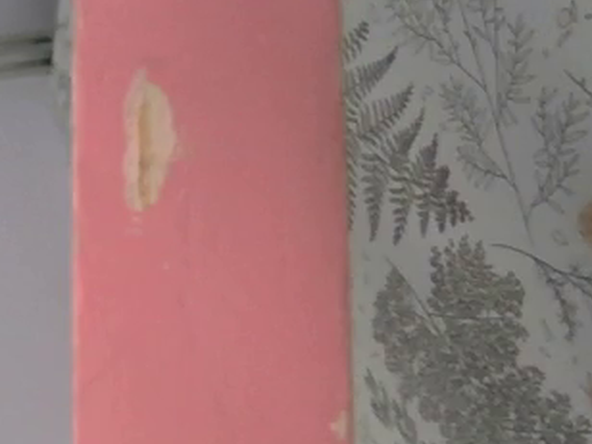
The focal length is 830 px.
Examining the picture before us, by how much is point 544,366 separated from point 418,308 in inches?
2.90

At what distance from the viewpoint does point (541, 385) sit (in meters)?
0.348

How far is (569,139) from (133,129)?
0.272m

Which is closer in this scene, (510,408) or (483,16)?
(483,16)

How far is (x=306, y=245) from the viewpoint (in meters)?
0.067

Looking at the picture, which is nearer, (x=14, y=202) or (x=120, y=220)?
(x=120, y=220)

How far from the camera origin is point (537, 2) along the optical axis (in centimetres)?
31.6

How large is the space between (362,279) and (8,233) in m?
0.377

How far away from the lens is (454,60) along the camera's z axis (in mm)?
353

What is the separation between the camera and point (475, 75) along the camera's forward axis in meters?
0.346

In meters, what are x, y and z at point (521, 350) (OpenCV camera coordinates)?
(0.092, 0.054, 0.354)

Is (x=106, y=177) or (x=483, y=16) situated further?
(x=483, y=16)

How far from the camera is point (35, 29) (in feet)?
2.604

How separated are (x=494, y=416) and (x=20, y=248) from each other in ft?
1.476

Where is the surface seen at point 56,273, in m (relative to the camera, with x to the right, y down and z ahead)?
(-0.202, 0.043, 0.681)

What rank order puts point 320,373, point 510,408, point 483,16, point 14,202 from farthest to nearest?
point 14,202
point 510,408
point 483,16
point 320,373

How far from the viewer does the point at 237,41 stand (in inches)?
2.74

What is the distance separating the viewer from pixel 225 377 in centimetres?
6.5

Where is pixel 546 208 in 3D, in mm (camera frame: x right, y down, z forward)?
(93, -4, 330)

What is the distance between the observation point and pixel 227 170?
2.66 inches

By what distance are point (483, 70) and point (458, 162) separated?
0.130 feet

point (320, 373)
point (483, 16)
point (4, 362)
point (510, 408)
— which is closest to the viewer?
point (320, 373)
